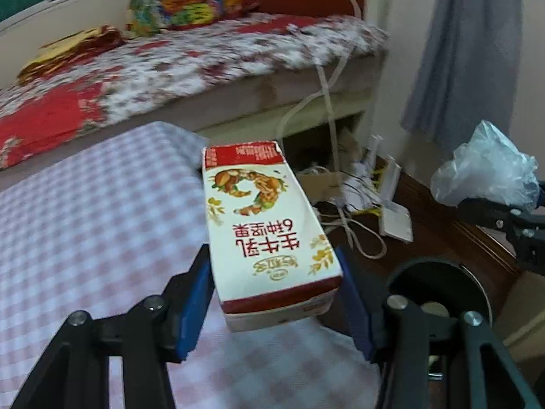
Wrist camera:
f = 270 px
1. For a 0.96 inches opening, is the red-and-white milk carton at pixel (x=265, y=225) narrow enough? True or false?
False.
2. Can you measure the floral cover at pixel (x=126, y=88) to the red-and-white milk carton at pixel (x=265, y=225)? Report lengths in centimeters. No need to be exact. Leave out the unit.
47
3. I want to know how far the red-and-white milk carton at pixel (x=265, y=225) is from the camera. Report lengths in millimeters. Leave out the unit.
116
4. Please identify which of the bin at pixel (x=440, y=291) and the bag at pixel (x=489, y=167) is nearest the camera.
bag
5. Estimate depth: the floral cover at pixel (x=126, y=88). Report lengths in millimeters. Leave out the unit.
440
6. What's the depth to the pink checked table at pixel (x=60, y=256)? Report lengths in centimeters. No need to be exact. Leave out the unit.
22
